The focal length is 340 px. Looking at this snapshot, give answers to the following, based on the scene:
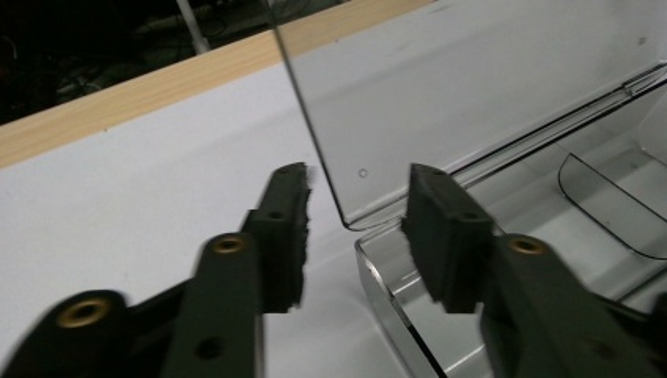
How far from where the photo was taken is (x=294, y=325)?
0.155 m

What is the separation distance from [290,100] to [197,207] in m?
0.105

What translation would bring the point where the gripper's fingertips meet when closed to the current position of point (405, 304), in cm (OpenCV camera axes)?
(2.3, 4.5, 4.2)

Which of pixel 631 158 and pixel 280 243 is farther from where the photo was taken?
pixel 631 158

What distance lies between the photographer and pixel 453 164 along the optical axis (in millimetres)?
143

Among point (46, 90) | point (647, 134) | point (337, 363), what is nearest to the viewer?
point (337, 363)

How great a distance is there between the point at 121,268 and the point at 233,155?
0.092 m

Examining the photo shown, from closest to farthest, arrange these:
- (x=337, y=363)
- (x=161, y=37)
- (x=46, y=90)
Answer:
(x=337, y=363), (x=46, y=90), (x=161, y=37)

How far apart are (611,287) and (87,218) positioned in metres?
0.280

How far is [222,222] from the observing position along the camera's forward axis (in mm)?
193

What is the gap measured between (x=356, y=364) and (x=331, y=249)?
5.5 cm

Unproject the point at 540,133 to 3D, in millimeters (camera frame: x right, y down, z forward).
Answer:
(91, -25, 150)

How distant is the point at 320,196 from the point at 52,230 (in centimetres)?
16.2

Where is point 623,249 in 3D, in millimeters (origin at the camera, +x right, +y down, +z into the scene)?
(137, 29, 160)

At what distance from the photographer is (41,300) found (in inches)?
6.91

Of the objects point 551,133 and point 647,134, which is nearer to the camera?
point 551,133

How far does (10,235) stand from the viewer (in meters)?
0.204

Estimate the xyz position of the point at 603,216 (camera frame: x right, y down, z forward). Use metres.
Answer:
(0.137, 0.014, 0.172)

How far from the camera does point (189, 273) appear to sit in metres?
0.176

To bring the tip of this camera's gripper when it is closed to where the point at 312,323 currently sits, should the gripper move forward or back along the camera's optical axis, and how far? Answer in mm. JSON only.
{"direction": "forward", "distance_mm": 41}

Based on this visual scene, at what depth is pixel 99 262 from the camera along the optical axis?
18.6 cm

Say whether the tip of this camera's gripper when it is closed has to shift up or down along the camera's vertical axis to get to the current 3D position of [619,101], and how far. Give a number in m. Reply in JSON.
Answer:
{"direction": "up", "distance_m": 0.049}

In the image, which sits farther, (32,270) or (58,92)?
(58,92)

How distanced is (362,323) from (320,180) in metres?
0.087

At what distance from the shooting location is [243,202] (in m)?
0.201

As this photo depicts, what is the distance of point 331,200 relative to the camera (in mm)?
195

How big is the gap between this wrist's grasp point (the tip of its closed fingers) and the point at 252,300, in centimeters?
6.4
